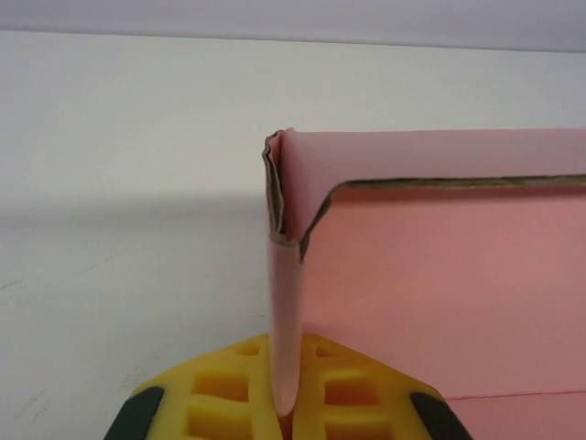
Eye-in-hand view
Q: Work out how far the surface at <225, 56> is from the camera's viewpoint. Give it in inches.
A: ~15.9 in
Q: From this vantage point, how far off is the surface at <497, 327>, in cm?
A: ~14.1 cm
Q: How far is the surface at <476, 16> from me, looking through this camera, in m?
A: ~0.470 m
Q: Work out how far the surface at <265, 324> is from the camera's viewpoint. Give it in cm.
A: ~21.0 cm
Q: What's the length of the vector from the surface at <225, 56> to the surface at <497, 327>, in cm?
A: ~38.1 cm
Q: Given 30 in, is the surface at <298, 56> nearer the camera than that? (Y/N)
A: Y
